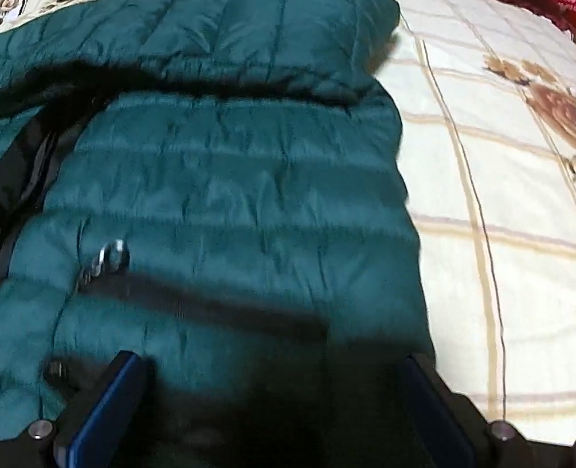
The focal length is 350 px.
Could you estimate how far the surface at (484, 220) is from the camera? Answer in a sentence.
That's 18.5 centimetres.
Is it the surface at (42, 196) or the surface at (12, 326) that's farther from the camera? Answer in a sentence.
The surface at (42, 196) is further away.
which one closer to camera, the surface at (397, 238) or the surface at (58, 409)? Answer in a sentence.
I'd say the surface at (58, 409).
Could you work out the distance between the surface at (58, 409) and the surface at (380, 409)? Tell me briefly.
Just about 12.2 centimetres.
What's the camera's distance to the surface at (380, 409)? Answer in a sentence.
The surface at (380, 409) sits about 10.8 centimetres away.
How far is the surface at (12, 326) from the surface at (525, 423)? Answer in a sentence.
That's roughly 24.3 centimetres.
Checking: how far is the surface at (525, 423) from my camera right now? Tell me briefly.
Close to 12.0 centimetres.
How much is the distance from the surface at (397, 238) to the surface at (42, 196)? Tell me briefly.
roughly 19.3 centimetres
